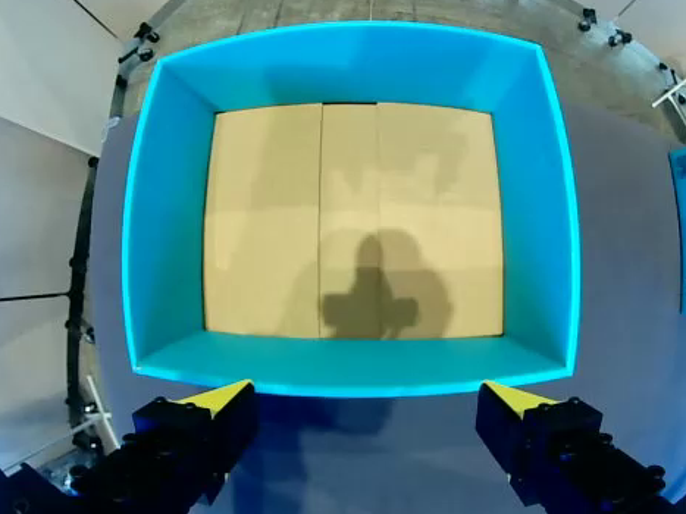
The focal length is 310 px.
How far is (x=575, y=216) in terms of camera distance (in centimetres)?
19.3

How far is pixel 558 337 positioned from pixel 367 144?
0.28 metres

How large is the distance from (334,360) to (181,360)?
13.8 centimetres

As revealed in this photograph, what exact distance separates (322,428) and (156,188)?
0.32 m

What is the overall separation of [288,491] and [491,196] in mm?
471

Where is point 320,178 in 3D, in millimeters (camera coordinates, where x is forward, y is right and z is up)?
(346, -26, 89)

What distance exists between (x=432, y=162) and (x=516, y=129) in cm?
10.5

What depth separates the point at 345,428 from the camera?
1.101ft

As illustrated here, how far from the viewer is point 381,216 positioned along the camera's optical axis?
0.34 metres

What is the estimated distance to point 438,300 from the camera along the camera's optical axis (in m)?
0.33

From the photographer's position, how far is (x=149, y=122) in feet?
0.76

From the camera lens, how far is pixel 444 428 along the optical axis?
326 mm

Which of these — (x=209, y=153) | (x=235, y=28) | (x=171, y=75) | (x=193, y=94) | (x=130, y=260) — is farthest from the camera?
(x=235, y=28)

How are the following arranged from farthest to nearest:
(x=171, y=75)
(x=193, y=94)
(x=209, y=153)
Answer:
(x=209, y=153)
(x=193, y=94)
(x=171, y=75)

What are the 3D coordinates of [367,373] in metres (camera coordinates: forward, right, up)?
(0.228, 0.018, -0.090)

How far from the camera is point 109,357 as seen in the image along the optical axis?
0.36 m

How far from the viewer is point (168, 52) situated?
1249 millimetres

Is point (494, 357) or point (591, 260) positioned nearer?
point (494, 357)

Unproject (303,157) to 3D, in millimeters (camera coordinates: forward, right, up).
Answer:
(348, -47, 115)

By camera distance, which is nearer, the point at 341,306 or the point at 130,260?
the point at 130,260

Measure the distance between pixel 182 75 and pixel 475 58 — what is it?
0.978 feet

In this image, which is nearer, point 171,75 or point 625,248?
point 171,75

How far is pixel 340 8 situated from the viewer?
3.893 ft
